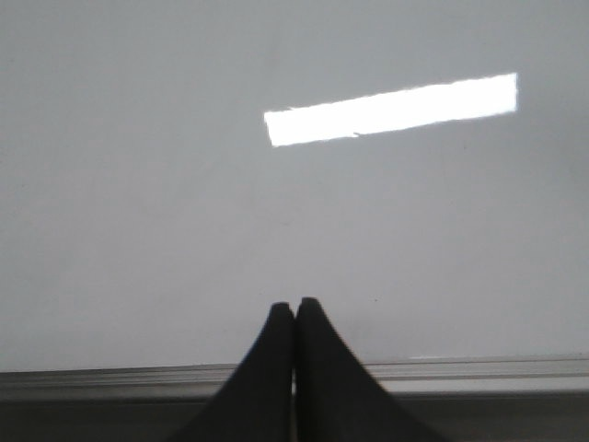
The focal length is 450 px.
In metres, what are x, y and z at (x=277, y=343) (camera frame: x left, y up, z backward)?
(0.004, -0.026, -0.091)

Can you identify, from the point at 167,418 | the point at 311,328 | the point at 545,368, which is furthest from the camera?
the point at 167,418

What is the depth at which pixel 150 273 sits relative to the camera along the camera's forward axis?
30.4cm

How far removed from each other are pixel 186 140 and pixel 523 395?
272 mm

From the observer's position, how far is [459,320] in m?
0.271

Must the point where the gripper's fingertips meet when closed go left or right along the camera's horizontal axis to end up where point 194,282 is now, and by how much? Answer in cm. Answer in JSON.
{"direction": "left", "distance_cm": 6.9}

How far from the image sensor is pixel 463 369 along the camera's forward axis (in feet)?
0.889

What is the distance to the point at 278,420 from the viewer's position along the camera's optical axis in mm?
66

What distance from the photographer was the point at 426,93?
308 millimetres

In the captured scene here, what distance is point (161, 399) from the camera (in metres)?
0.289

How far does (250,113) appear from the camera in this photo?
0.325 m

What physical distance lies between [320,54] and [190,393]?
24.7 cm

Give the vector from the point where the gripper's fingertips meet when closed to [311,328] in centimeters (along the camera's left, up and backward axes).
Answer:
(-0.2, 0.7, 2.0)

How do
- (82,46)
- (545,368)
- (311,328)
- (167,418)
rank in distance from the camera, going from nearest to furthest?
(311,328)
(545,368)
(167,418)
(82,46)

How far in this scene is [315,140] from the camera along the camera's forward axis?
311 millimetres

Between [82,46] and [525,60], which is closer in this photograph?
[525,60]

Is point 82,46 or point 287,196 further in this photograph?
point 82,46

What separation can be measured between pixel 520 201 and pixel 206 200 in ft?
0.666

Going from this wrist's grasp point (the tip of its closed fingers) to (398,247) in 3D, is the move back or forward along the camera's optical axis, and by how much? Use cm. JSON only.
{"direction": "forward", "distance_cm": 16.7}

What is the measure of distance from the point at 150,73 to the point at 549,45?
285 millimetres

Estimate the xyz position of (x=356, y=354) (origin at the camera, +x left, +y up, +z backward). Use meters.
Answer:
(-0.036, -0.087, -0.275)

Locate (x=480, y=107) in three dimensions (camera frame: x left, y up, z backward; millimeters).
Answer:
(-120, 69, -299)

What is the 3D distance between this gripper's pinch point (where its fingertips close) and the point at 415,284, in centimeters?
17.6

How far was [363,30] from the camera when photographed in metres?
0.329

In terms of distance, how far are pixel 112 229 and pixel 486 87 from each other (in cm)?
27.2

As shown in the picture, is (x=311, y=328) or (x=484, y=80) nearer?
(x=311, y=328)

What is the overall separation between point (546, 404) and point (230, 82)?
0.294 meters
